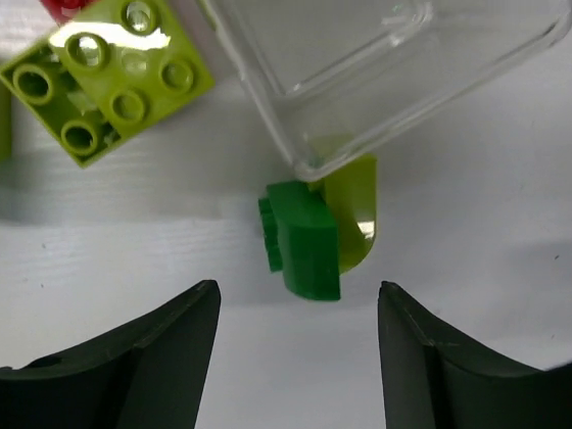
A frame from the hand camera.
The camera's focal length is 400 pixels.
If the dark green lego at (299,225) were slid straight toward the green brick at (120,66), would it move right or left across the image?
Left.

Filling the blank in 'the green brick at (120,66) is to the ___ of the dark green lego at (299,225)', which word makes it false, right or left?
Right.

